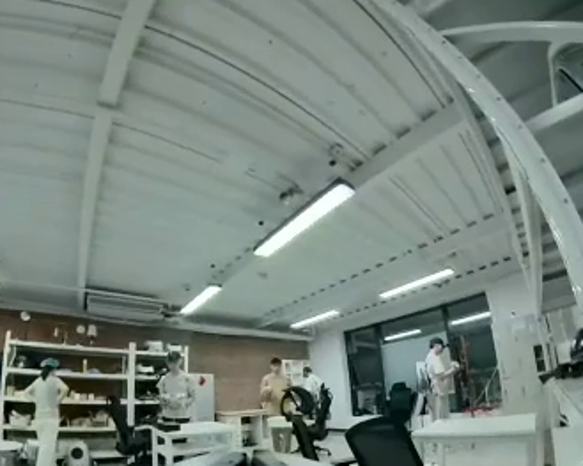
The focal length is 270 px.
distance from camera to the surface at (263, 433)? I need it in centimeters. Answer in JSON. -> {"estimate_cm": 436}
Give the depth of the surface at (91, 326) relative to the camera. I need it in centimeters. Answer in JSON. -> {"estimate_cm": 338}
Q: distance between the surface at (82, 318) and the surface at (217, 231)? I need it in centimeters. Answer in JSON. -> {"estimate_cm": 323}
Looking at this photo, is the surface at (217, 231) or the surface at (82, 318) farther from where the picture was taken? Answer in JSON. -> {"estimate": "surface at (82, 318)"}
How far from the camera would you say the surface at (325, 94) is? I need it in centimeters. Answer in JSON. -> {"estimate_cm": 186}
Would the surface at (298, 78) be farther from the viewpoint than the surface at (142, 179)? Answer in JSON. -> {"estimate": false}
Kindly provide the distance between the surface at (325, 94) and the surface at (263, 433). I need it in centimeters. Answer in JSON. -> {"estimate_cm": 555}
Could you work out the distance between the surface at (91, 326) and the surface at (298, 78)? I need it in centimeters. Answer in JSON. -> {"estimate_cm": 430}
